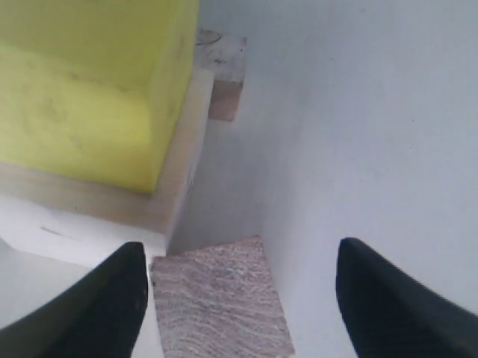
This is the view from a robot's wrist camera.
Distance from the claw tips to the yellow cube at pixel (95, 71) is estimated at 0.074 m.
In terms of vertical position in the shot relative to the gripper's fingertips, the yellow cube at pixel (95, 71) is further up.
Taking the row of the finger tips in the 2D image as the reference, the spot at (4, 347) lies below it.
